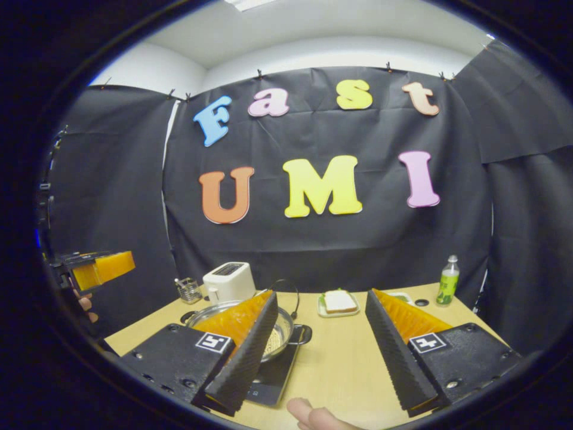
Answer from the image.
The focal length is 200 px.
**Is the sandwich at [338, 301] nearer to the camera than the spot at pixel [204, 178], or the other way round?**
the sandwich at [338, 301]

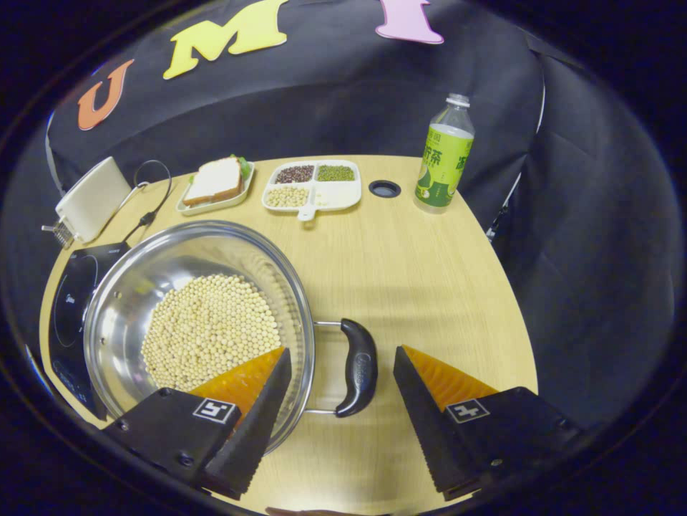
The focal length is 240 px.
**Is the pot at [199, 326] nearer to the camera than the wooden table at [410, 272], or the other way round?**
the pot

